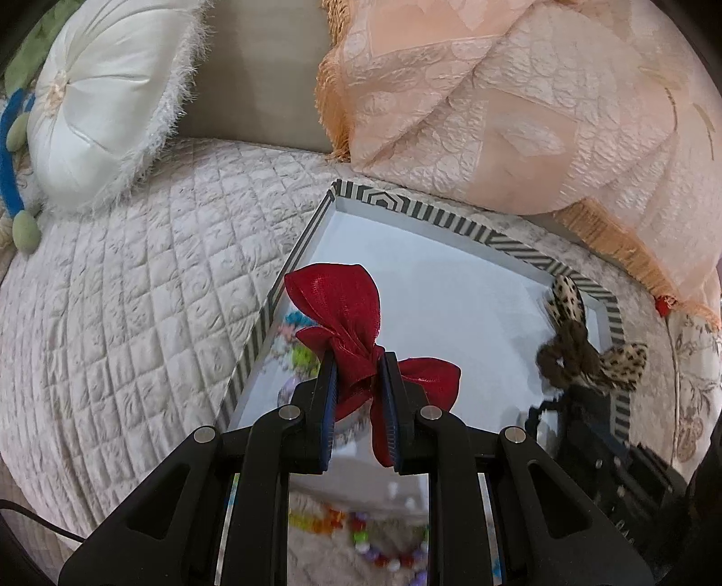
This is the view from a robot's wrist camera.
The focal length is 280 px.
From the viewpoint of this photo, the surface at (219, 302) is two hundred two millimetres away.
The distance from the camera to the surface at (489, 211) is two hundred ninety-two millimetres.
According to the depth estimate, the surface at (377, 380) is one hundred fourteen millimetres from the camera.
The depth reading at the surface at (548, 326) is two hundred twenty millimetres.
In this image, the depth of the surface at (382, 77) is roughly one hundred ninety-three millimetres.
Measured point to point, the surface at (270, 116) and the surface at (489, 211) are three hundred five millimetres apart.
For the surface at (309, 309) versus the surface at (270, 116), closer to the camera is the surface at (309, 309).
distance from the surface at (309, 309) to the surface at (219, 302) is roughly one hundred twelve millimetres
